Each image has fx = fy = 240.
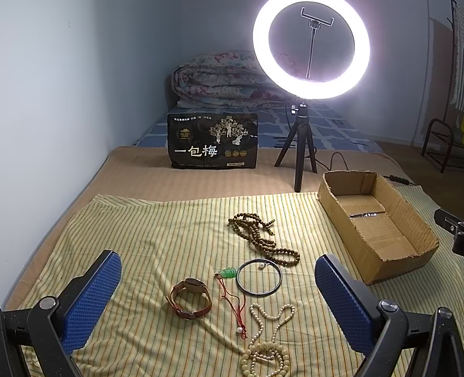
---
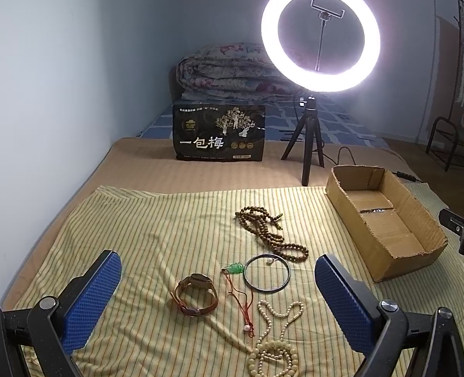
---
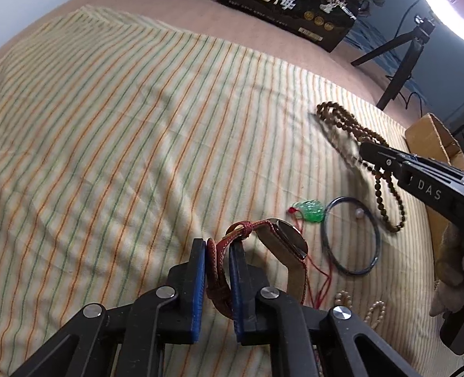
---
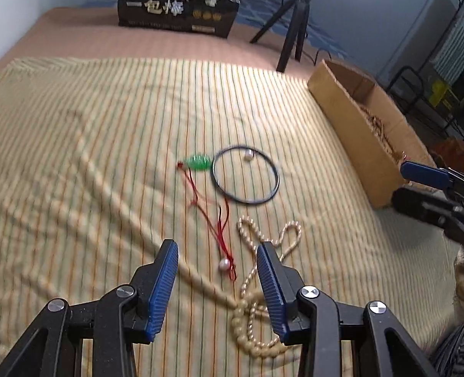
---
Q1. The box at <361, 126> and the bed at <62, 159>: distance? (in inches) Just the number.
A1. 13.7

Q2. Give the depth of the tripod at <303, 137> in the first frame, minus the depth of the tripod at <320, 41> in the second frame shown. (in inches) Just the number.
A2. 5.1

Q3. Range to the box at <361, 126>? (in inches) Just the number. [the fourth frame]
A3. 10.7

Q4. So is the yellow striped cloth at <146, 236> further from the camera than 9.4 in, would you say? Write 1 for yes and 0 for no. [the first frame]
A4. 1

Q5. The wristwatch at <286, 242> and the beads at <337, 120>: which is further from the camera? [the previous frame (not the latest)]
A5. beads

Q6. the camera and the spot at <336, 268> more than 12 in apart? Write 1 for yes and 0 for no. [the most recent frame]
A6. 0

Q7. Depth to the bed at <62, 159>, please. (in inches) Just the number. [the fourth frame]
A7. 7.0

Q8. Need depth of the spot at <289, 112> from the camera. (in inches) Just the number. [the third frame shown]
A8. 8.7

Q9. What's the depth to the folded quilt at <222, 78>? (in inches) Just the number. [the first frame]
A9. 46.6

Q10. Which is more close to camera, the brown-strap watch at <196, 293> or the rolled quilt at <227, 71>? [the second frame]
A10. brown-strap watch

